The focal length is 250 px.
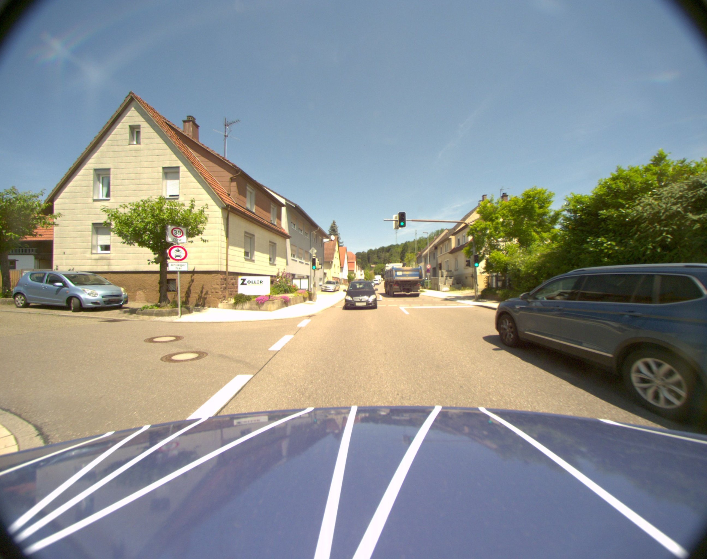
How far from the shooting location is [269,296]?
12.2 metres

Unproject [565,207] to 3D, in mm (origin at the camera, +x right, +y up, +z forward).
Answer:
(7738, 2743, 9123)

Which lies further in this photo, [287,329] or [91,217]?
[91,217]

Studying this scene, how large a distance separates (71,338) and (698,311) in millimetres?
11783

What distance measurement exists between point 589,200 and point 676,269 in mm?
3815

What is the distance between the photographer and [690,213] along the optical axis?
5.79m

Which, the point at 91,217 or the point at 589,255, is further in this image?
the point at 91,217

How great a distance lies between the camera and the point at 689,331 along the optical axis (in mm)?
2380

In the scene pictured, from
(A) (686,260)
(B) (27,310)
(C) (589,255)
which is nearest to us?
(A) (686,260)

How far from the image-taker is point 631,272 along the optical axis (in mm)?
6803

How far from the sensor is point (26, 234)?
988 centimetres

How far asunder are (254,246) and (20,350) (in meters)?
10.6

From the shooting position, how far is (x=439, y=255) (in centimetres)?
4217

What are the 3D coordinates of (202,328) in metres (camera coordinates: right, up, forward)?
(-5.02, -1.52, 8.19)

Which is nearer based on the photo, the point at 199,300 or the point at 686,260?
the point at 686,260

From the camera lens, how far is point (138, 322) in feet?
28.0

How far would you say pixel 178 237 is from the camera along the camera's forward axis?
29.5 feet

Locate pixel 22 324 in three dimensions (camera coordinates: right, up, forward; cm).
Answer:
(-990, -127, 740)

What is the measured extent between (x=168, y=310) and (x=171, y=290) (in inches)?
140

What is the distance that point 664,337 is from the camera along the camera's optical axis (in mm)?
2536

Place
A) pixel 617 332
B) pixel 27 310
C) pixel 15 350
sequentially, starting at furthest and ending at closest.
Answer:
1. pixel 27 310
2. pixel 15 350
3. pixel 617 332

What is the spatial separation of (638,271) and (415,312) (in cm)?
745

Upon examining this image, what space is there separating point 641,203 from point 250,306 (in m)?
14.2
